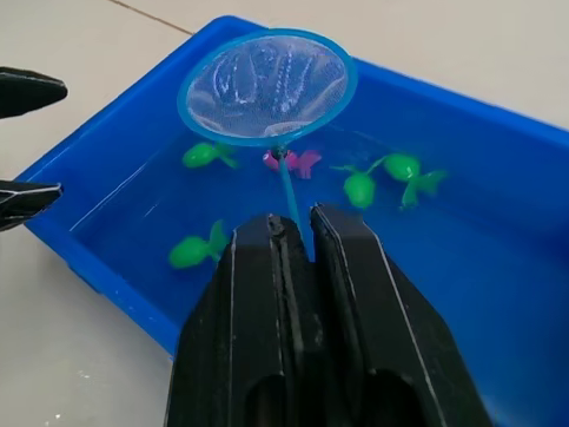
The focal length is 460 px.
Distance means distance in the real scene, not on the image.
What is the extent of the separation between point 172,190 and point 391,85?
5.97 inches

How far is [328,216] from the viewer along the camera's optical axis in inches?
3.23

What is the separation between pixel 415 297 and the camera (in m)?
0.07

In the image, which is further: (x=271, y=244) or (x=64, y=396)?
(x=64, y=396)

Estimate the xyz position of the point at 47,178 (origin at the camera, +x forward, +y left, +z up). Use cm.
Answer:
(26.2, 13.7, 2.0)

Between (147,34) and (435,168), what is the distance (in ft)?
1.07

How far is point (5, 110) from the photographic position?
23.8 centimetres

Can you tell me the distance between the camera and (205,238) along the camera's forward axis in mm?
274

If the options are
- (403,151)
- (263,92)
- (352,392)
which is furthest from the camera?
(403,151)

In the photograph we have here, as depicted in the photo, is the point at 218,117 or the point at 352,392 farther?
the point at 218,117

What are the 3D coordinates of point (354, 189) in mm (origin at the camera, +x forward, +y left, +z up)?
(264, -39, 14)

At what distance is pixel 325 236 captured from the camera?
7.7cm

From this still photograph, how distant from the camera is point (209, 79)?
0.20 meters

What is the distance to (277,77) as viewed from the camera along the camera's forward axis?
18.9 centimetres

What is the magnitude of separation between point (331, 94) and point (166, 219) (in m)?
0.15

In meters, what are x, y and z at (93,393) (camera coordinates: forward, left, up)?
(0.244, 0.100, -0.094)

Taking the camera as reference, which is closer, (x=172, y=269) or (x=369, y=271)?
(x=369, y=271)

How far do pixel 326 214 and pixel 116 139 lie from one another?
23.4 cm

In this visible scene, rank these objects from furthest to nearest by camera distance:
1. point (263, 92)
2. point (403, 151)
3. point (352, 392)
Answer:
1. point (403, 151)
2. point (263, 92)
3. point (352, 392)

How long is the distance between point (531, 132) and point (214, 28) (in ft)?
0.67

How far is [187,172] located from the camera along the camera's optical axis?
0.31 m

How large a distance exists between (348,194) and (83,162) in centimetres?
15.9

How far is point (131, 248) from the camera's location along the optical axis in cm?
28.2
